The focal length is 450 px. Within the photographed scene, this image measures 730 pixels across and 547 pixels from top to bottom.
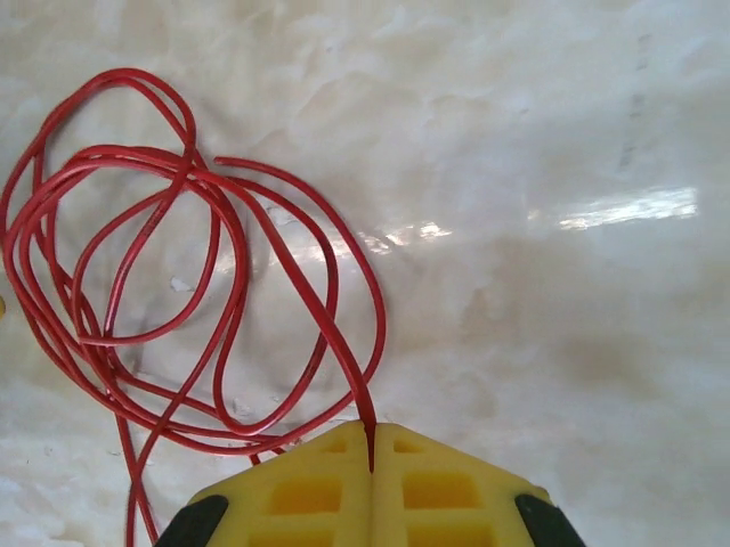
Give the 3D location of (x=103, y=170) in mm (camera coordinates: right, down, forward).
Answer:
(-105, -43, 179)

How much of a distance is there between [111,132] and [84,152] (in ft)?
0.042

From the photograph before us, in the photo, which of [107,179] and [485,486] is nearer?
[485,486]

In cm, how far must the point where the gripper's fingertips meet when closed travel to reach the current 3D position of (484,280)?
7.7

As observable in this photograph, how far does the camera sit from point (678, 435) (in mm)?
141

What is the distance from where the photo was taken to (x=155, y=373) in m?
0.185

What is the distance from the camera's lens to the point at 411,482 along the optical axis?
7.0 cm

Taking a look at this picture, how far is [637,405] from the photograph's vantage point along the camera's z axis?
143 mm

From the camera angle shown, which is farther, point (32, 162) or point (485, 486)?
point (32, 162)

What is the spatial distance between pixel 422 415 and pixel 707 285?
0.099 m

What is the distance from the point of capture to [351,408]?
0.167 metres

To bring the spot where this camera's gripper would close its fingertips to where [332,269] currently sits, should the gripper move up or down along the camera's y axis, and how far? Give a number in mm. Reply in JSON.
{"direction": "up", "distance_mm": 38}

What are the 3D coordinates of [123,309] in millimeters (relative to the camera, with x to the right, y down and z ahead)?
(-100, 13, 185)

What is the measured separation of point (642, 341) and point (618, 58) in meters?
0.086

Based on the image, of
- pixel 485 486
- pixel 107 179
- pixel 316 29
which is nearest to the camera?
pixel 485 486

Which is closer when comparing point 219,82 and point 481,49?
point 481,49

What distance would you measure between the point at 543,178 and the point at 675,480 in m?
0.106

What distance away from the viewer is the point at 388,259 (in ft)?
0.512

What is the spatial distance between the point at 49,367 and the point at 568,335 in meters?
0.215

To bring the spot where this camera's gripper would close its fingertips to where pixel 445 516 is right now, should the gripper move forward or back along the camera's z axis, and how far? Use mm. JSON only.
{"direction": "back", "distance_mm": 34}

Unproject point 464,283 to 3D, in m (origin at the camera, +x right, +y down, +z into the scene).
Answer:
(0.033, 0.002, 0.151)

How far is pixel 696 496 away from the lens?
142 mm

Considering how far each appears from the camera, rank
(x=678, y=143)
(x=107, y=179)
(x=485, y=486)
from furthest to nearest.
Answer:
(x=107, y=179) → (x=678, y=143) → (x=485, y=486)

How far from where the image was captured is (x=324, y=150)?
156 mm

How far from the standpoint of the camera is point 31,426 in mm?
205

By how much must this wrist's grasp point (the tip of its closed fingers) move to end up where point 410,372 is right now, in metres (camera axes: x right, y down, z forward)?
(0.015, -0.002, 0.066)

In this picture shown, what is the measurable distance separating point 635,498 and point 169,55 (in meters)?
0.226
